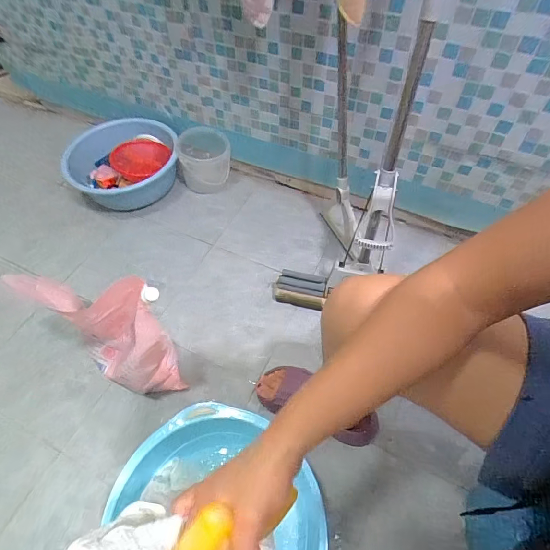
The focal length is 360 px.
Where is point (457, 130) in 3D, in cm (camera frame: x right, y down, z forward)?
(40.9, -32.4, 80.1)

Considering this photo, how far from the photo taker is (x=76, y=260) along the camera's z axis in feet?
3.418

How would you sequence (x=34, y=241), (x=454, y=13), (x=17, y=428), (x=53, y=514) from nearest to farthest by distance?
(x=454, y=13), (x=53, y=514), (x=17, y=428), (x=34, y=241)

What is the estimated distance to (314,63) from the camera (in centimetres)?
84.7

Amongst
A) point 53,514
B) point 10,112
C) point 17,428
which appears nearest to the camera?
point 53,514

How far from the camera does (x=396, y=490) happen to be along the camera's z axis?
0.700 m

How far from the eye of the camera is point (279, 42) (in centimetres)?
86.4

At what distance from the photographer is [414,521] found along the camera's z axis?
67.5 cm

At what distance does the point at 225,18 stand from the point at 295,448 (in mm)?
988

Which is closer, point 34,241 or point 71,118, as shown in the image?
point 34,241

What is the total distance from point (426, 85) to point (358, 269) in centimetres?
41.1

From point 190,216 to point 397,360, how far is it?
0.943 meters

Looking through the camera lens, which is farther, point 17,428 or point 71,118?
point 71,118

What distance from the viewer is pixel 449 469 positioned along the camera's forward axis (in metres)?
0.705

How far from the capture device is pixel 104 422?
0.774 m

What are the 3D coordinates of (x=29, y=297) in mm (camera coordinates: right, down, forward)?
(-409, 37, 594)

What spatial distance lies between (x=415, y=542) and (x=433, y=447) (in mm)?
168

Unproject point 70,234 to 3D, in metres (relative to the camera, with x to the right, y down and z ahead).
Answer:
(-0.621, -0.122, 1.087)

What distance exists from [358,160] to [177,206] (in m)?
0.587

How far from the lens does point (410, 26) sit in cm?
73.8

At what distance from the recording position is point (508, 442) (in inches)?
15.67

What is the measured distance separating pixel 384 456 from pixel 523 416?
397 mm

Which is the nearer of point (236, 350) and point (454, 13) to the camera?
point (454, 13)
